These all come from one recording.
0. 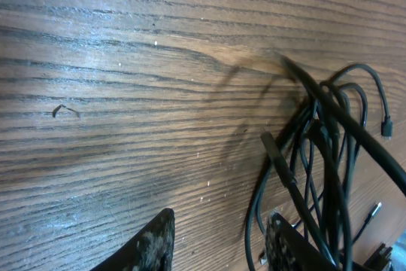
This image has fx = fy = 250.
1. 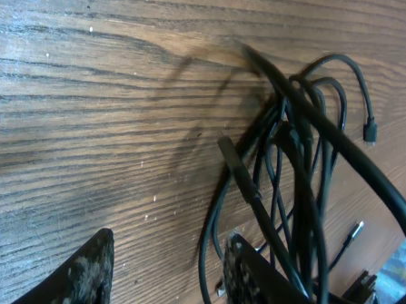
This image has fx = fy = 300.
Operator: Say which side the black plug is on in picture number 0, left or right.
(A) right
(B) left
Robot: A
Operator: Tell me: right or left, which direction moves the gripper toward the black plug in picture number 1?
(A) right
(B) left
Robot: A
